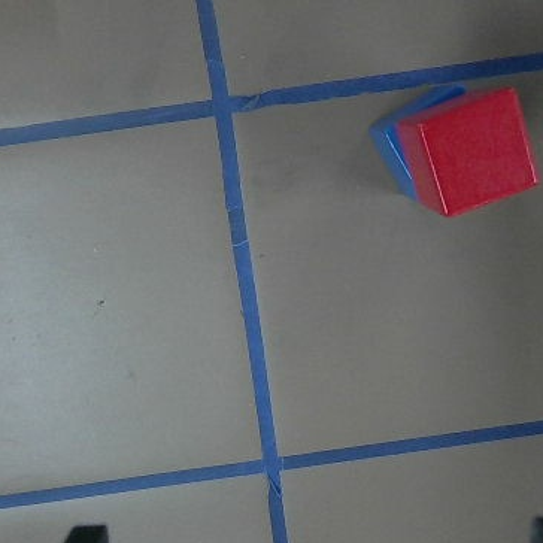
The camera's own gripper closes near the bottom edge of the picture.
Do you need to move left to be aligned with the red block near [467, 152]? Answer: No.
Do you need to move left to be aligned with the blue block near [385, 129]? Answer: No.
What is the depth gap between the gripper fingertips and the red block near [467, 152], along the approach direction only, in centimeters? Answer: Around 18.4 centimeters.
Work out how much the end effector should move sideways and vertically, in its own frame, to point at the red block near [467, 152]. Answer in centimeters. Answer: 8.5 centimeters right, 10.2 centimeters up.
